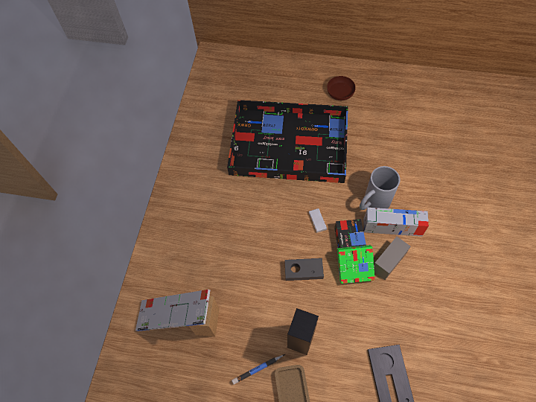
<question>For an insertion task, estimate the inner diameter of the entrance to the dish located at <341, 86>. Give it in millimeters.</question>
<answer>Approx. 74 mm</answer>
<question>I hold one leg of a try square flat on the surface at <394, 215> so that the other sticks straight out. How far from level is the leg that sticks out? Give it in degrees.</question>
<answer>Approx. 90 deg</answer>
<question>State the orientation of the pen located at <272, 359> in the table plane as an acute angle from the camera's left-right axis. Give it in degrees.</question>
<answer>Approx. 27 deg</answer>
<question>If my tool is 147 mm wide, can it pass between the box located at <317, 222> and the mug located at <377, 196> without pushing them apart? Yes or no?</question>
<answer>No</answer>
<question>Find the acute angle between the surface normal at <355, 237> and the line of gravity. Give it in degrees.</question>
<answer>Approx. 0 deg</answer>
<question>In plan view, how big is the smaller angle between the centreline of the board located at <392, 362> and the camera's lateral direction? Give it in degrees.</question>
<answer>Approx. 82 deg</answer>
